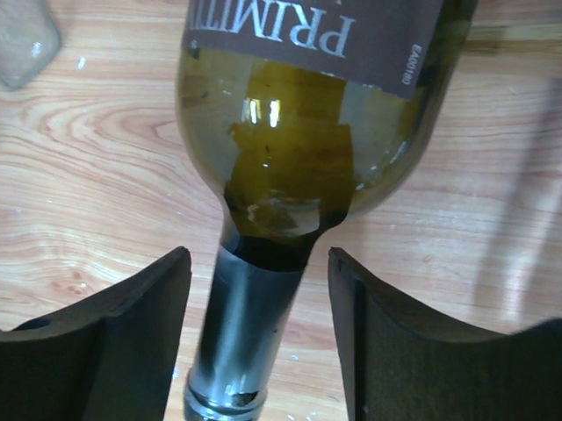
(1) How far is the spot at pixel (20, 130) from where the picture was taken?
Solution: 22.6cm
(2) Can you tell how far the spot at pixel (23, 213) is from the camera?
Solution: 23.7cm
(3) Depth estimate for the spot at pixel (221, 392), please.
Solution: 12.3cm
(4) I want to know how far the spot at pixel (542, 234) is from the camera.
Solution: 18.0cm
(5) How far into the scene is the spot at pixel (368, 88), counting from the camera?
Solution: 8.1cm
